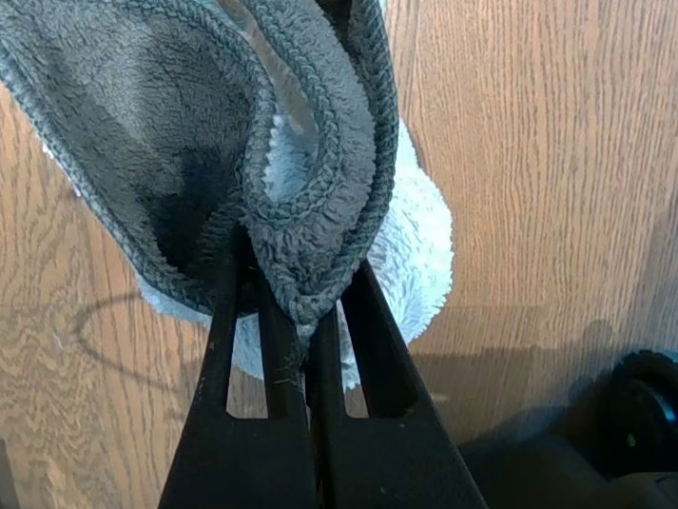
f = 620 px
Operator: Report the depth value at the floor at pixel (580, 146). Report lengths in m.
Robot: 0.50 m.
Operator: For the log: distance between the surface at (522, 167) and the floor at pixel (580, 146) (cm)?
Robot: 4 cm.
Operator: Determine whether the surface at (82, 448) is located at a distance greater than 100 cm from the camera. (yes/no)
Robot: No.
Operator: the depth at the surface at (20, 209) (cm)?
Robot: 45 cm.
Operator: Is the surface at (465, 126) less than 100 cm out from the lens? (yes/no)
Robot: Yes.
